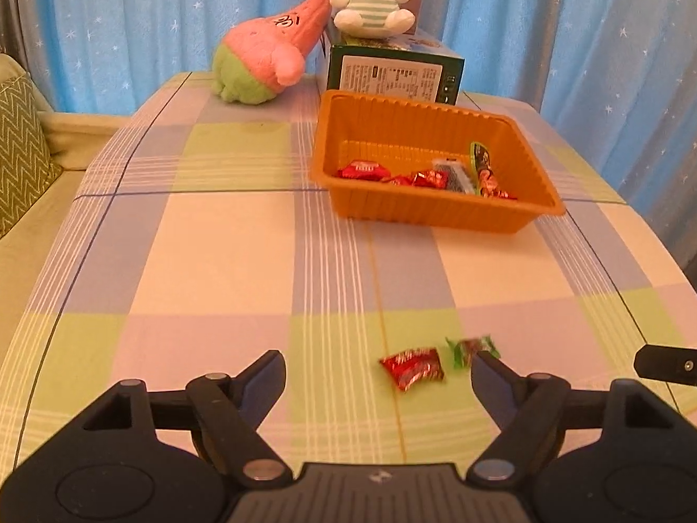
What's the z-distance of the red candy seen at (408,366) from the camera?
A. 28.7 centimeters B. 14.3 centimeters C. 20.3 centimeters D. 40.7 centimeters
A.
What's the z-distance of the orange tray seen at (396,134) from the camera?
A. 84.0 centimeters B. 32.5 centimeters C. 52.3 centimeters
C.
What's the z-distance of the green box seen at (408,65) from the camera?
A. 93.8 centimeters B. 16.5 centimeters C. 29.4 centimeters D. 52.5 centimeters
D.
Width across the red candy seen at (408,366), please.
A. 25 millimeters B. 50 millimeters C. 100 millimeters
A.
